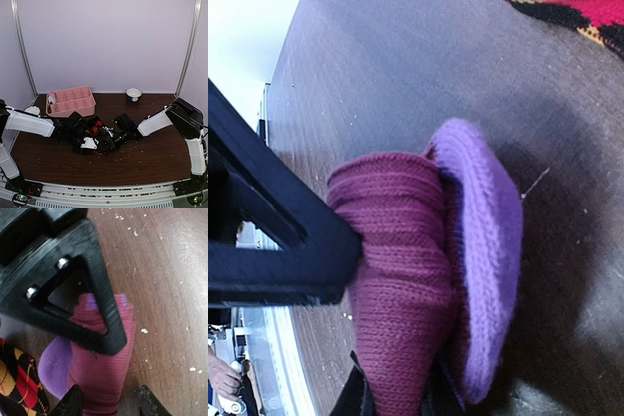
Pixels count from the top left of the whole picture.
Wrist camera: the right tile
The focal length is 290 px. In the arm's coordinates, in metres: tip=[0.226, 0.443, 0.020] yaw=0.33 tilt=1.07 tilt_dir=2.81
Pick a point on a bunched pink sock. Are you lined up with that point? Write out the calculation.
Bunched pink sock: at (398, 260)
Going straight down, the gripper lands at: (425, 356)
Offset right in the picture: about 0.020 m (measured parallel to the ground, though from here the point appears left of the landing spot)
Offset up in the picture: about 0.037 m
Picture right, in the arm's axes = (cos(yaw), sin(yaw)) = (cos(0.33), sin(0.33)) = (0.946, 0.324)
Picture up, in the arm's axes = (-sin(yaw), cos(yaw)) = (-0.324, 0.946)
Move = offset right * picture right + offset up * picture up = 0.020 * (0.946, 0.324) + 0.037 * (-0.324, 0.946) = (0.007, 0.041) m
Goal = tip + move = (0.226, 0.443) + (0.007, 0.041) = (0.233, 0.484) m
Length of the move = sqrt(0.007^2 + 0.041^2) = 0.042 m
Lined up (within 0.02 m)? 0.042 >= 0.02, so no
